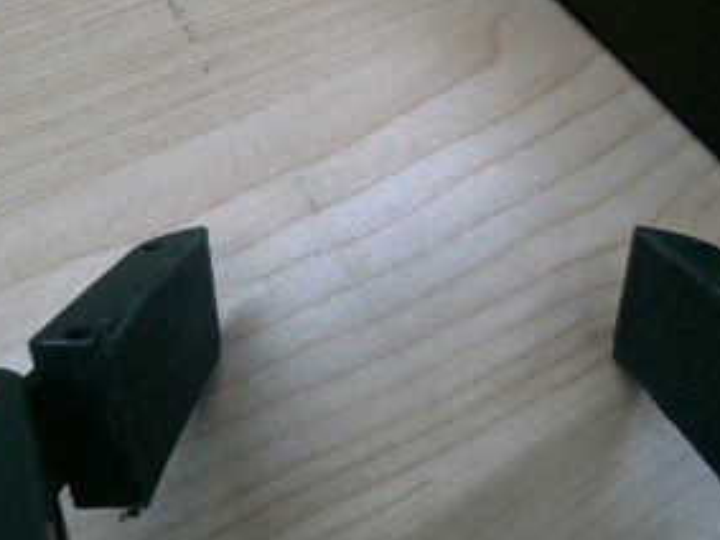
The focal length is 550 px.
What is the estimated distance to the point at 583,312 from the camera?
10.3 centimetres

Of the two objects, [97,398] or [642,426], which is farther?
[642,426]

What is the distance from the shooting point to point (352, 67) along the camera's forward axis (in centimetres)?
13.0

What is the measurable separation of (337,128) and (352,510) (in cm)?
7.8

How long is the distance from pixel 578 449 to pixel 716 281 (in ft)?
0.123

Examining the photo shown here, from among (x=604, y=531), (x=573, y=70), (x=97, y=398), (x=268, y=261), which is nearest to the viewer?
(x=97, y=398)

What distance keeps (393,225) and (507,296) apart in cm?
2.7

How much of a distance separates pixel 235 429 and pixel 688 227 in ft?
0.318

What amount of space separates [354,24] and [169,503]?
0.113 metres

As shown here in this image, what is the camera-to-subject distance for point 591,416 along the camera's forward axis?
95 millimetres

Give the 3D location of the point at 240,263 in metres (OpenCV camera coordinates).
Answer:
(-0.023, -0.001, 0.108)

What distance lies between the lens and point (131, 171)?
0.387 ft

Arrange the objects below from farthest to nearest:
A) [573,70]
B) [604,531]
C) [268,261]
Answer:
[573,70] > [268,261] > [604,531]

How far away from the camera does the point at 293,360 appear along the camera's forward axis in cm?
10.0

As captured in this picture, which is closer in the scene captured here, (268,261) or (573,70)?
(268,261)

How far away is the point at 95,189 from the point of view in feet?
0.381

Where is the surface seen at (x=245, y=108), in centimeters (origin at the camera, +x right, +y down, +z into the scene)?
(-2.6, -3.6, 12.5)

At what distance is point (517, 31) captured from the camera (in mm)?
135

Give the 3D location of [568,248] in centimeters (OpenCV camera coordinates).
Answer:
(4.2, -0.4, 10.9)

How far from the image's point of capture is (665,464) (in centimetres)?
9.1

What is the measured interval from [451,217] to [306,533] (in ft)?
0.211

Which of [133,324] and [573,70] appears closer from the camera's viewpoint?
[133,324]

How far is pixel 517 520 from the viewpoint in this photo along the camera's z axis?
88 millimetres
